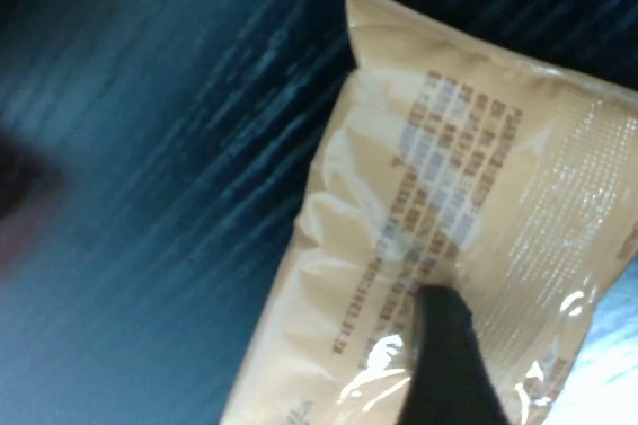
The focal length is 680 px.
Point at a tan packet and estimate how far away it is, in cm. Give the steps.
Pixel: (459, 200)
Edge pixels: (302, 207), (602, 294)
Span in the image = √((602 - 302)² + (294 - 207)²) = 312 px
True span ≈ 5.1 cm
Depth = focal length · true span / span in the image = 680 · 5.1 / 312 = 11.1 cm
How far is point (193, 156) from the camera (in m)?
0.134
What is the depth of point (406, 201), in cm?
11.3
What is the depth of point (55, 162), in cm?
14.2
